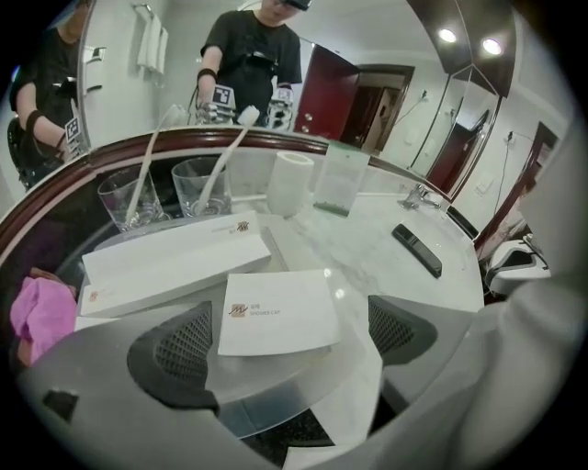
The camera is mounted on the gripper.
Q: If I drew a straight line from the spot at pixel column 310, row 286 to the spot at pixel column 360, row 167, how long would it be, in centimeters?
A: Best guess: 26.9 cm.
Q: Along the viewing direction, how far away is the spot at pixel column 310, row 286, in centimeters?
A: Roughly 10.9 cm.
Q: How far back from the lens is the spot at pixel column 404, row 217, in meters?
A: Maybe 0.421 m.
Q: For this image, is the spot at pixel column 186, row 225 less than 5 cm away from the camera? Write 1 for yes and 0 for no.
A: 0
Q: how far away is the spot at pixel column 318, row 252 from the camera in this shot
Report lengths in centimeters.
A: The depth is 21.3 cm.
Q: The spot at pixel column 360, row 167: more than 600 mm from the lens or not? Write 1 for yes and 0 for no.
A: 0
